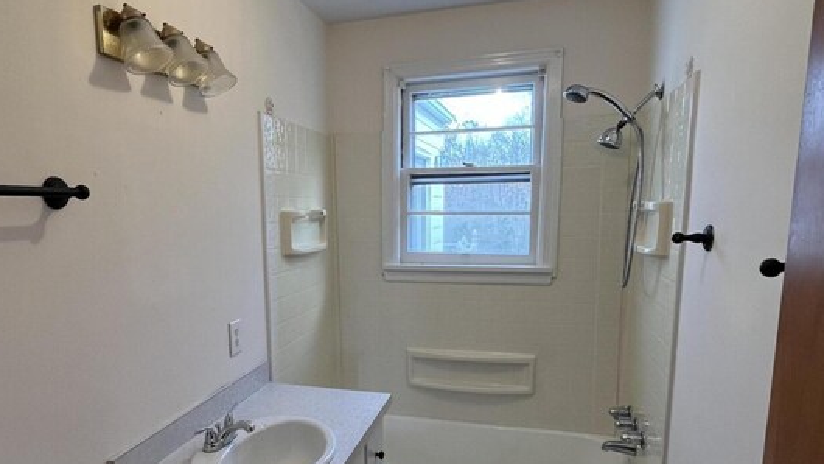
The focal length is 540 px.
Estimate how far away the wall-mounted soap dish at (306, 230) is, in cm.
241.4
